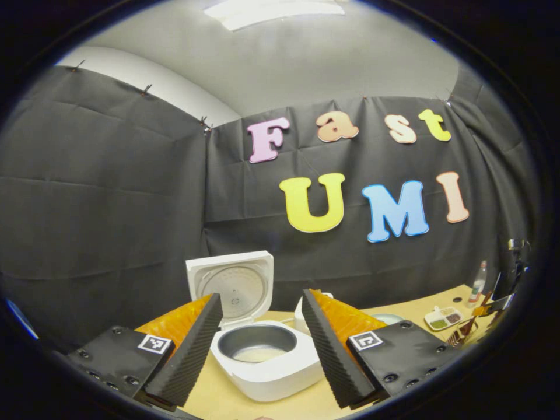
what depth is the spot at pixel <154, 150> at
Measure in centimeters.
83.8 cm
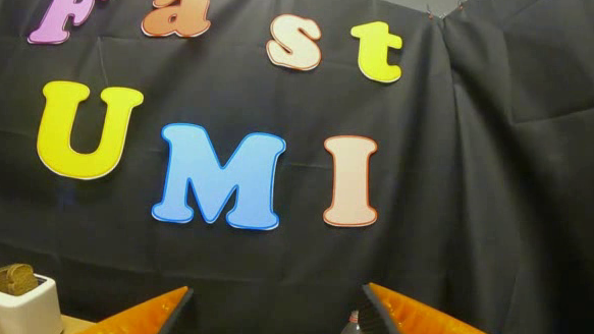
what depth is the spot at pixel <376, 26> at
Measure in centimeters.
114.1 cm
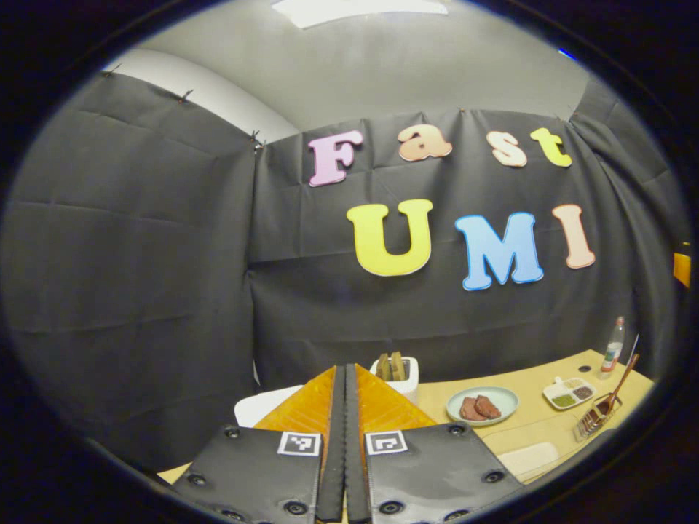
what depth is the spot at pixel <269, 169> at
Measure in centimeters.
122.1 cm
